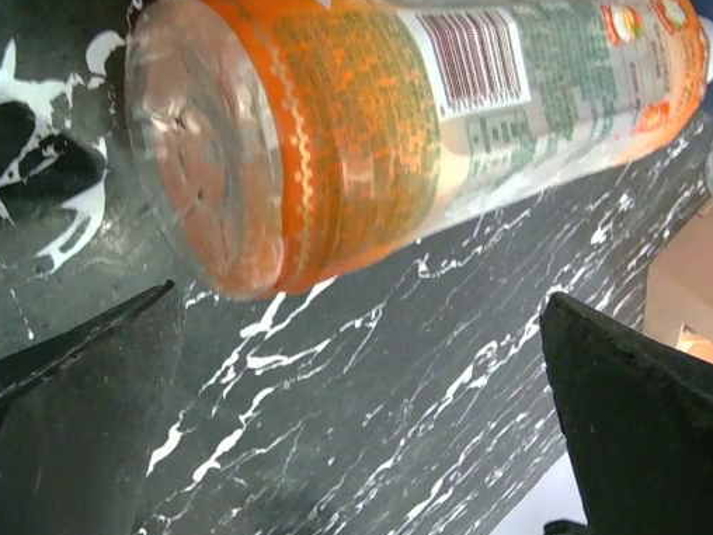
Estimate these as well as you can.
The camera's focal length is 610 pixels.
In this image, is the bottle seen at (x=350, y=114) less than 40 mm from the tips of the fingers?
no
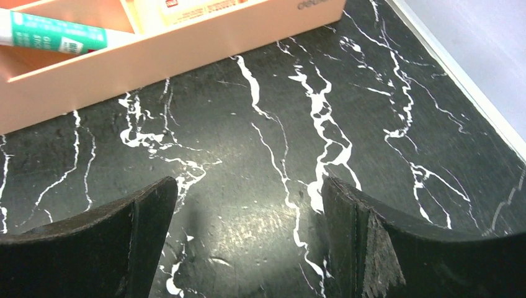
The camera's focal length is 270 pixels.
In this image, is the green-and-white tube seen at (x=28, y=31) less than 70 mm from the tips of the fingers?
no
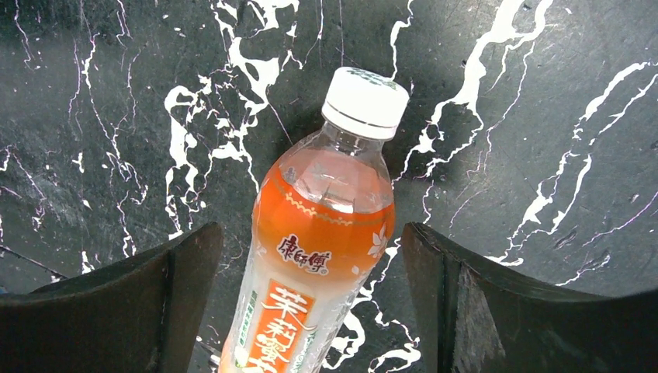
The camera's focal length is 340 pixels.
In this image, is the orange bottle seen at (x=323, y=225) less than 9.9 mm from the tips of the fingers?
no
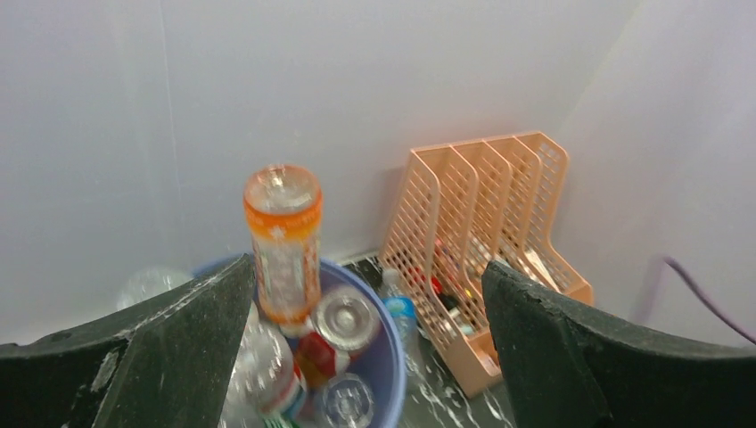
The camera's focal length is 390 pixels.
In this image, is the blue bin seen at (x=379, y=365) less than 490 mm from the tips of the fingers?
yes
